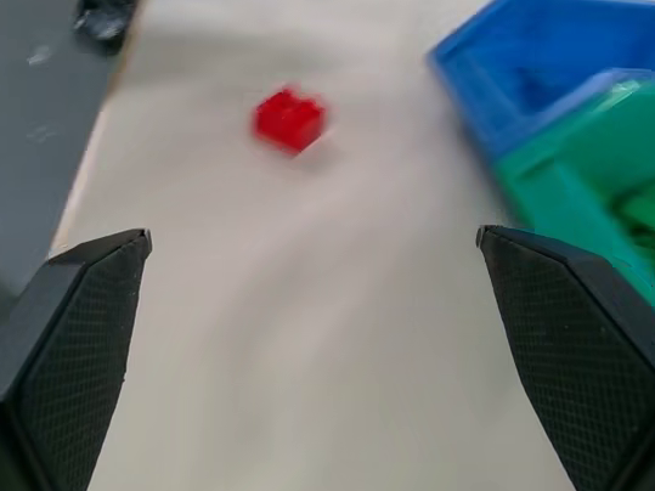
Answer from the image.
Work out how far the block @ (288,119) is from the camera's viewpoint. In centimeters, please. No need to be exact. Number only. 26
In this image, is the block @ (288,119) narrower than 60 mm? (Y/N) Y
